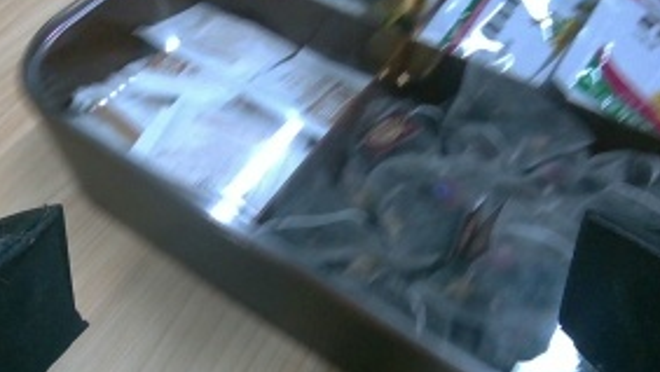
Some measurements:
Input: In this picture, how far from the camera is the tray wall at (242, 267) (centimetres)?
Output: Around 17.1 centimeters.
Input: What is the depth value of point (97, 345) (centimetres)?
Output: 19.0 centimeters, roughly.
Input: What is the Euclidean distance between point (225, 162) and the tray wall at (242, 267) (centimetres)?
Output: Looks like 5.1 centimeters.
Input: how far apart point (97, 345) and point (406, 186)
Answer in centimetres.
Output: About 13.5 centimeters, straight-line.
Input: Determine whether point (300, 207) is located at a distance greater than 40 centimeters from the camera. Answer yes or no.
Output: no
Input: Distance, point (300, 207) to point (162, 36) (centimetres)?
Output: 13.4 centimeters
